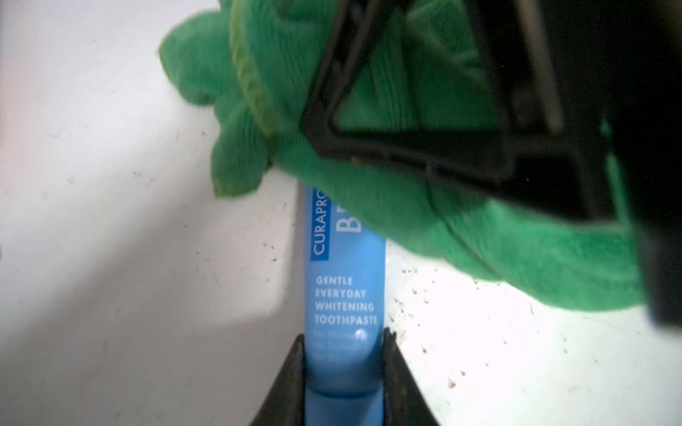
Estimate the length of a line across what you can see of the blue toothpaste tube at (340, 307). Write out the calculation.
Actual size: about 3.0 cm
Opposite edges: (305, 307), (383, 307)
Apparent size = 383 - 305 = 78 px
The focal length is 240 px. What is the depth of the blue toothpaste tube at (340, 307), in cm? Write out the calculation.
Depth = focal length * actual size / apparent size = 240 * 3.0 / 78 = 9.2 cm
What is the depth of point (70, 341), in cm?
10.3
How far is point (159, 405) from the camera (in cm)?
10.0
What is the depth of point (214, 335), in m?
0.10
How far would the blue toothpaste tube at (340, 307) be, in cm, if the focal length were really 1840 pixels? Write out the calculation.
Depth = focal length * actual size / apparent size = 1840 * 3.0 / 78 = 70.8 cm
